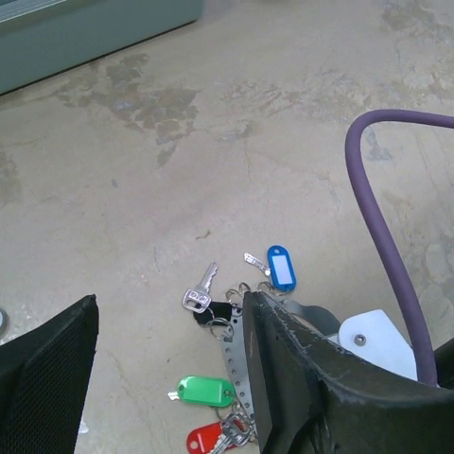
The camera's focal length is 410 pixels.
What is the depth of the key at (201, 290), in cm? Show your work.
Physical size: about 5.1 cm
Opposite edges: (192, 309), (215, 262)
Apparent size = sqrt((215 - 192)^2 + (309 - 262)^2) = 52 px
Depth = focal length * physical size / apparent size = 410 * 5.1 / 52 = 40.2 cm
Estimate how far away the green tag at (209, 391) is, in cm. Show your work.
Physical size: about 5.0 cm
Opposite edges: (177, 387), (235, 395)
Apparent size = sqrt((235 - 177)^2 + (395 - 387)^2) = 59 px
Depth = focal length * physical size / apparent size = 410 * 5.0 / 59 = 34.7 cm
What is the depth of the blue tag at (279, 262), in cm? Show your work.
Physical size: about 4.8 cm
Opposite edges: (275, 245), (286, 291)
Apparent size = sqrt((286 - 275)^2 + (291 - 245)^2) = 47 px
Depth = focal length * physical size / apparent size = 410 * 4.8 / 47 = 41.9 cm
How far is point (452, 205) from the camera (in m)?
0.44
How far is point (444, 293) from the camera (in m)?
0.40
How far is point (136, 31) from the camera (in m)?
0.50
